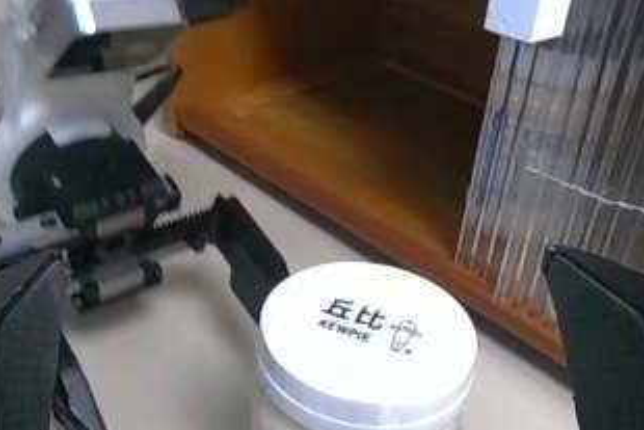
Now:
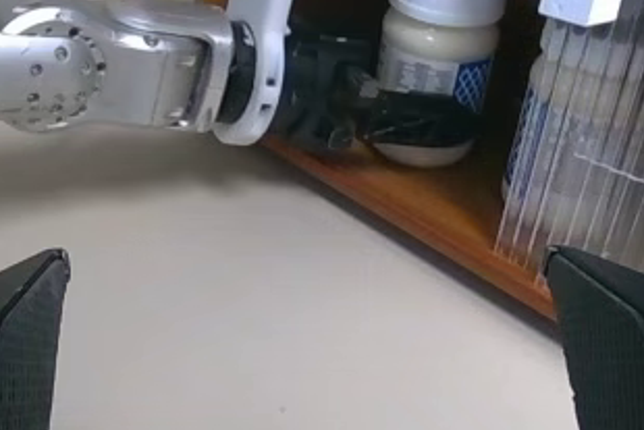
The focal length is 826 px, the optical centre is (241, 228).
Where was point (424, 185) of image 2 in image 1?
[384, 196]
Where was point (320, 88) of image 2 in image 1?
moved
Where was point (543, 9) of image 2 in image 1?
[488, 25]
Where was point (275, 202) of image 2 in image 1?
hidden
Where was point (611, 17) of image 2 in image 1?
[557, 33]
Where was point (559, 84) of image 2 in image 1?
[512, 94]
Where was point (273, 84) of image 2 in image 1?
moved
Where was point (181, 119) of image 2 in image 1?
moved
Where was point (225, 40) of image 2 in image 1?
moved
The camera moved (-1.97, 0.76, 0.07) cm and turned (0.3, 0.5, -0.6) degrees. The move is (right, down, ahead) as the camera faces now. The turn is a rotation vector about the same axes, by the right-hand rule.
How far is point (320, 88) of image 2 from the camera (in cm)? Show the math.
Same point in image 1: it moved, so can't triangulate
Depth by eye ≈ 36.4 cm
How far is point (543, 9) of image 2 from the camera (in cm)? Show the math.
Same point in image 1: (488, 25)
Lens distortion: small
Without the rotation = (488, 25) rotated by (-0.3, -0.5, 0.6) degrees = (482, 33)
Disparity in x = 482 - 543 = -61 px
Pixels from centre = 482 - 241 = 241 px
Depth = (focal length × move right - pixels from centre × move ahead) / disparity = (826 × (-1.97) - 241 × 0.07) / (-61) = (-1627.22 - 16.87) / (-61) = -1644.09 / (-61) = 27.0 cm
